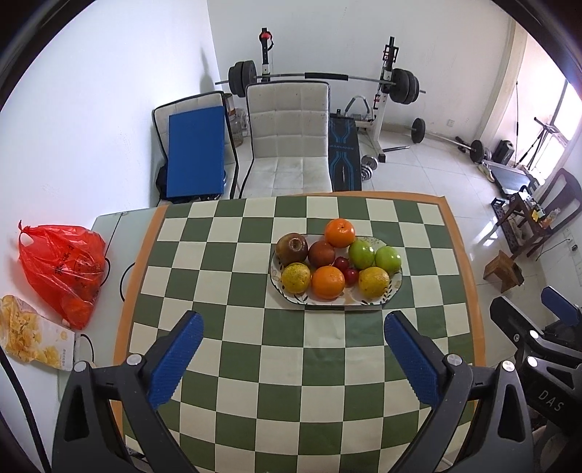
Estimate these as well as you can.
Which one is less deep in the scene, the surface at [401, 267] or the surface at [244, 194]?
surface at [401, 267]
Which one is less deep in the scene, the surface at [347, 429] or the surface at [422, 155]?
surface at [347, 429]
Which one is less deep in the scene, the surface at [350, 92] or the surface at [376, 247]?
surface at [376, 247]
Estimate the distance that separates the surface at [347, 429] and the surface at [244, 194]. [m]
0.968
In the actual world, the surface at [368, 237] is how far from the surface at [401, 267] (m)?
0.102
